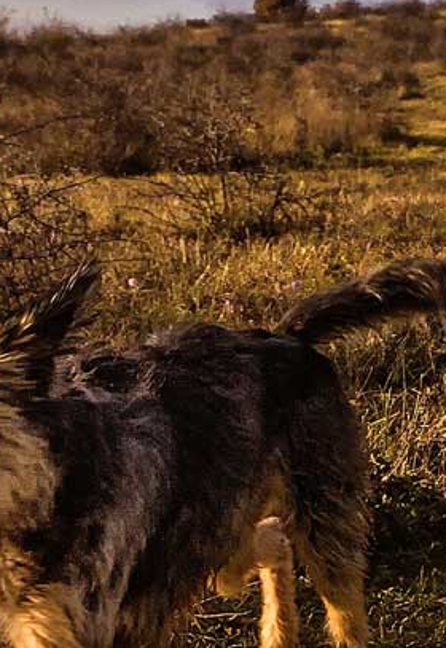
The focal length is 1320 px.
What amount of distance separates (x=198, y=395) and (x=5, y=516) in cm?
112

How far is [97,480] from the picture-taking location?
3739 mm

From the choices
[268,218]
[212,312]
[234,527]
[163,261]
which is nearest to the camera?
[234,527]

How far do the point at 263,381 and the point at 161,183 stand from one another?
8.55m

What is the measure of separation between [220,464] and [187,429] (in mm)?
174

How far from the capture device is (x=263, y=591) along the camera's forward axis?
17.4ft

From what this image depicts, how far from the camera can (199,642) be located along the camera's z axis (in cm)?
543

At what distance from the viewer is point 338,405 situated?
197 inches

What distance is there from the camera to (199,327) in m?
4.76

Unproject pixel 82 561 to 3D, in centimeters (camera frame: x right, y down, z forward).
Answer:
(-39, 65, 363)

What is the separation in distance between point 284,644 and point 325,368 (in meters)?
1.10

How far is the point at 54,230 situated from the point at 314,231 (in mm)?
4602

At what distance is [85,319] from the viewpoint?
3.87 meters

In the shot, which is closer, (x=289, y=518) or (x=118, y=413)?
(x=118, y=413)

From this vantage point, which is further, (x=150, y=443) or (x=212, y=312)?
(x=212, y=312)

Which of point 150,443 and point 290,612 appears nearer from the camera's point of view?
point 150,443

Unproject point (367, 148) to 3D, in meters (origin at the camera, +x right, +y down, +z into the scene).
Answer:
(2.16, -2.63, 19.87)

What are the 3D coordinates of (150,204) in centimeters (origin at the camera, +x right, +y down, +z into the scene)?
(-76, -125, 1374)

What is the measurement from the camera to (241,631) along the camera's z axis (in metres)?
5.57

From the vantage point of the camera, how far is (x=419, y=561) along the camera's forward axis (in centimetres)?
631

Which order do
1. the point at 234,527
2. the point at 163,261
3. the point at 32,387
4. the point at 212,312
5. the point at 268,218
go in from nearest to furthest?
the point at 32,387, the point at 234,527, the point at 212,312, the point at 163,261, the point at 268,218

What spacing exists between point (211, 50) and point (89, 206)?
24.3 metres

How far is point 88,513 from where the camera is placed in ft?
12.1
